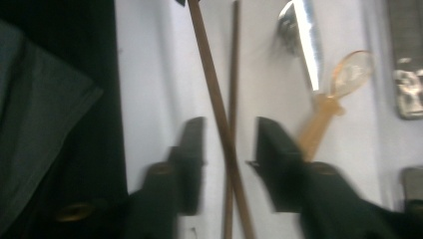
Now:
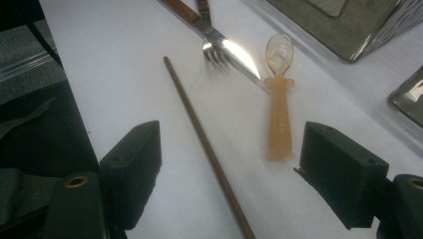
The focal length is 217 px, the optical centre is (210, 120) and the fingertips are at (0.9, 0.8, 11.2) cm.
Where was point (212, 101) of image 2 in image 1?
[259, 85]
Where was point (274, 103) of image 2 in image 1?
[314, 124]
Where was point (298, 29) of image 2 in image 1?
[388, 51]
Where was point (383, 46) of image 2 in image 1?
out of view
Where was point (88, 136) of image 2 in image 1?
[118, 54]
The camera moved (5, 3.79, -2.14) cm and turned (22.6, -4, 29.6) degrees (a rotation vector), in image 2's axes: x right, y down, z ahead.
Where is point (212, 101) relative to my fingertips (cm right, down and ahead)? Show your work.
Match in image 1: (259, 85)
Lens distortion: small
Without the rotation = (259, 85) rotated by (-22.6, 4, -29.6) degrees = (272, 144)
Shift in x = 272 - 212 = 60 px
Pixels from centre = 272 - 210 = 62 px
Depth = (focal length * move right - pixels from centre * move ahead) / shift = (217 * 5 - 62 * (-2.14)) / 60 = (1085 - (-132.68)) / 60 = 1217.68 / 60 = 20.3 cm
Right of the camera = (x - centre x) * depth / focal length = (212 - 210) * 20.3 / 217 = 0.2 cm
Down from the camera = (y - centre y) * depth / focal length = (101 - 120) * 20.3 / 217 = -1.8 cm
Offset = (right, down, depth) - fingertips = (0.2, -1.8, 20.3) - (0.9, 0.8, 11.2) = (-0.7, -2.6, 9.1) cm
If I closed now, would that point be between the fingertips? no
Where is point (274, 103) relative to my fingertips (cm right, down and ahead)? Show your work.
Match in image 1: (314, 124)
Lens distortion: small
Without the rotation = (314, 124) rotated by (-22.6, 4, -29.6) degrees = (347, 150)
Shift in x = 347 - 274 = 73 px
Pixels from centre = 347 - 210 = 137 px
Depth = (focal length * move right - pixels from centre * move ahead) / shift = (217 * 5 - 137 * (-2.14)) / 73 = (1085 - (-293.18)) / 73 = 1378.18 / 73 = 18.9 cm
Right of the camera = (x - centre x) * depth / focal length = (274 - 210) * 18.9 / 217 = 5.6 cm
Down from the camera = (y - centre y) * depth / focal length = (103 - 120) * 18.9 / 217 = -1.5 cm
Offset = (right, down, depth) - fingertips = (5.6, -1.5, 18.9) - (0.9, 0.8, 11.2) = (4.7, -2.3, 7.7) cm
If I closed now, would that point be between the fingertips? no
